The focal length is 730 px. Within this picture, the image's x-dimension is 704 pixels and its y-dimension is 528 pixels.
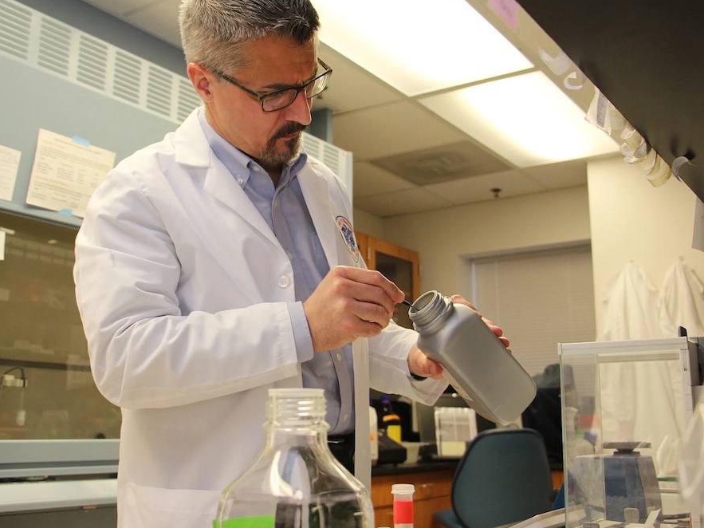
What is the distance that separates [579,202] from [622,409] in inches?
142

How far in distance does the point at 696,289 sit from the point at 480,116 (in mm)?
1355

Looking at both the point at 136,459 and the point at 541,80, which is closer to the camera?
the point at 136,459

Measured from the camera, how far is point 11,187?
196 centimetres

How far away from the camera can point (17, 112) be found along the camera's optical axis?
77.8 inches

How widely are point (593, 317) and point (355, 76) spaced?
2358 mm

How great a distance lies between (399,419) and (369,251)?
1.03 meters

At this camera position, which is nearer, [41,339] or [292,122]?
[292,122]

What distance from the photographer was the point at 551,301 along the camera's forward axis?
474 centimetres

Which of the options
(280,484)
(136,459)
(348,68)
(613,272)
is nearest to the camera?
(280,484)

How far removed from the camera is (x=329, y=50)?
2.83 meters

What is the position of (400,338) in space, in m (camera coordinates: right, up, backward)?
(0.08, -0.13, -1.27)

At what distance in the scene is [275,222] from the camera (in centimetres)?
120

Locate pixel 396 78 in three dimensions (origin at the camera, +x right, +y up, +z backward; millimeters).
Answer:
(188, 783, -3100)

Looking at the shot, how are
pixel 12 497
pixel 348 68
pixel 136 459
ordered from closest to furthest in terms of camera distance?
pixel 136 459 < pixel 12 497 < pixel 348 68

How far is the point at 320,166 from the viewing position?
1395mm

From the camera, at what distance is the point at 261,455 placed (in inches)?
20.9

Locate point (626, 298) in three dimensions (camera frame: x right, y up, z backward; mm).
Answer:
(1396, -177, -3738)

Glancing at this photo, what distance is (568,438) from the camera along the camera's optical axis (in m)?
1.10

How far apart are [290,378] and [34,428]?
1.37 metres

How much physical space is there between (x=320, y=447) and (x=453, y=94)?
2875 mm

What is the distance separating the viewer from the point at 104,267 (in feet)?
3.14

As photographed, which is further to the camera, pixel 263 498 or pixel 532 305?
pixel 532 305
